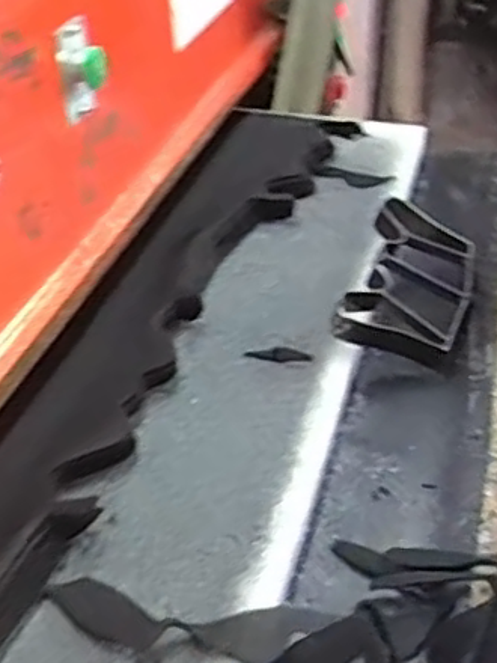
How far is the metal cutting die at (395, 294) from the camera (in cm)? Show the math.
Endpoints: (405, 199), (353, 344)
Real size ≈ 18.2 cm
Apparent size = sqrt((405 - 353)^2 + (344 - 199)^2) = 154 px
Focal length ≈ 880 px
Depth = focal length * real size / apparent size = 880 * 18.2 / 154 = 104.0 cm
